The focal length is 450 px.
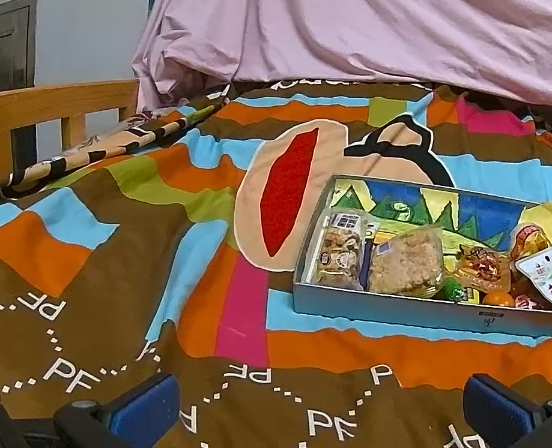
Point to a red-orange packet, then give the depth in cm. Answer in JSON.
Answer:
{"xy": [485, 267], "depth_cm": 44.0}

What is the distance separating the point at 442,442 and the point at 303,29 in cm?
84.7

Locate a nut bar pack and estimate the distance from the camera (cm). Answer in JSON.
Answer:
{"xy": [340, 255], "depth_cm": 42.5}

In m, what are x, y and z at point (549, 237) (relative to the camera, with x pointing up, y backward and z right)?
(-0.010, -0.516, 0.365)

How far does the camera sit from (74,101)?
67.7 cm

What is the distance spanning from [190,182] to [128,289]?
0.269 meters

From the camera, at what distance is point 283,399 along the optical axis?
25.9cm

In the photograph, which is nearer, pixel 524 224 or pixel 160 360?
pixel 160 360

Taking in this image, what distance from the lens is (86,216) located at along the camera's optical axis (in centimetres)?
41.1

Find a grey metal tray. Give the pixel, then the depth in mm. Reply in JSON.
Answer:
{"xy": [439, 318], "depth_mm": 373}

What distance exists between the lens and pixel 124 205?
460 mm

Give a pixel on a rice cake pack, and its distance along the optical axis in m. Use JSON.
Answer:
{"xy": [406, 261], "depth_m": 0.419}

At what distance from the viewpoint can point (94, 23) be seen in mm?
1225

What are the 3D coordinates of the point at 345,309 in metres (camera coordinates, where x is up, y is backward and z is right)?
(-0.078, -0.396, 0.062)

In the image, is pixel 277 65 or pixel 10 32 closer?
pixel 277 65

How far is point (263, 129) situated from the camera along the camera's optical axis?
700mm

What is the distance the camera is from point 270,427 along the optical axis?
0.234 meters

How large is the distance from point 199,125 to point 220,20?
1.111 ft

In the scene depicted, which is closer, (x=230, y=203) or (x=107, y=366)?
(x=107, y=366)

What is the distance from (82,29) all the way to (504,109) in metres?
1.232

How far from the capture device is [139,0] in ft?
3.852
